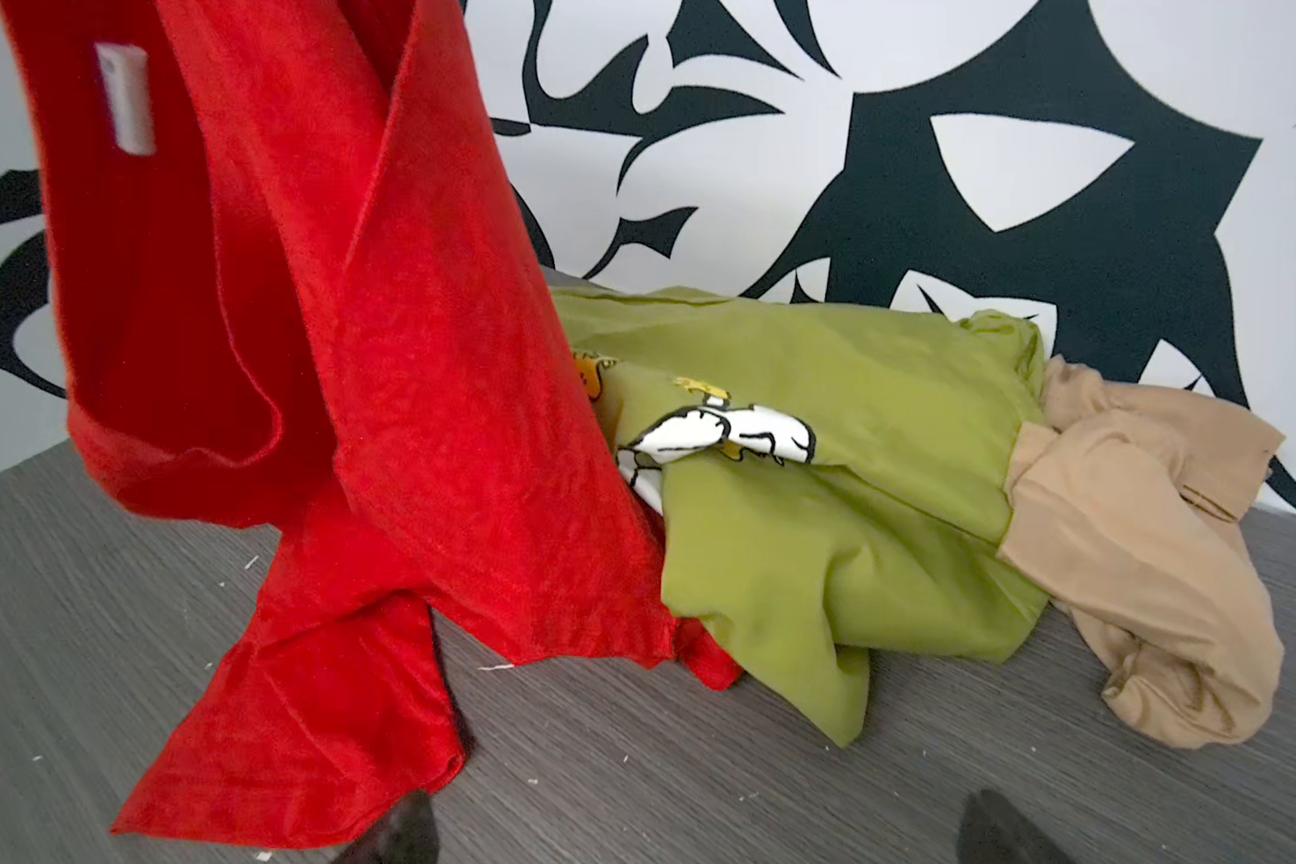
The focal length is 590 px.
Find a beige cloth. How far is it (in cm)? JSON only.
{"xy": [1130, 488], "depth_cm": 29.1}
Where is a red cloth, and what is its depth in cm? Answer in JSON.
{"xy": [322, 170], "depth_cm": 14.1}
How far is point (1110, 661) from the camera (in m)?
0.291
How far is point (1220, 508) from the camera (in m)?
0.339
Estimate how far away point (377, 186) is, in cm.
14.1
